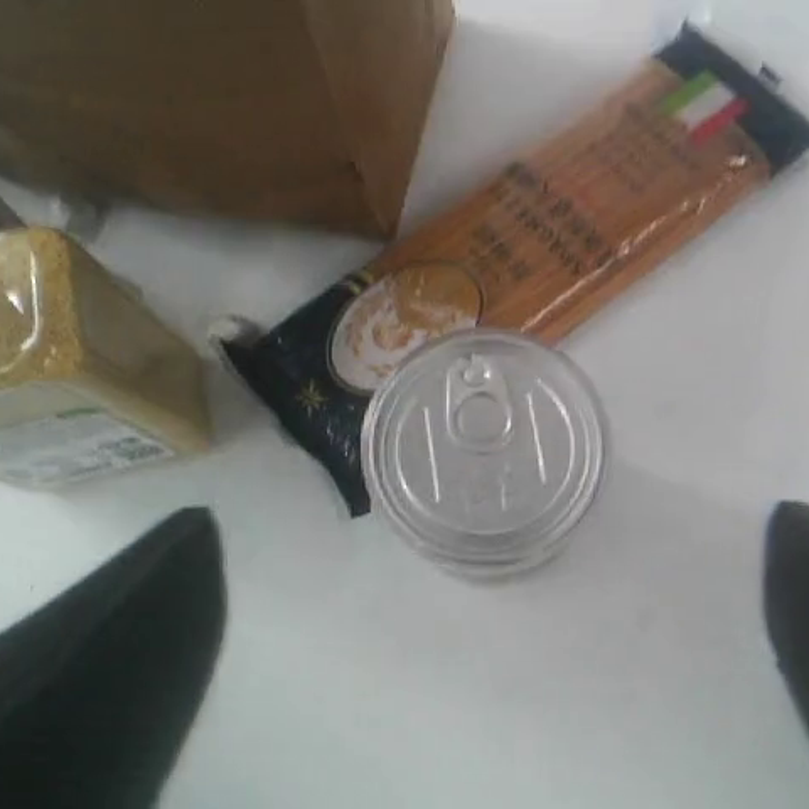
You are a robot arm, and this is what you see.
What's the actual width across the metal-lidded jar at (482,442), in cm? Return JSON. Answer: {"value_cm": 7.3}
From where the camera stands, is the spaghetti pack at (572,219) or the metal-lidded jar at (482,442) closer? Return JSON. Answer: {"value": "metal-lidded jar"}
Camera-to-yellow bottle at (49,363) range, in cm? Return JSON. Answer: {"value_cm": 25.0}
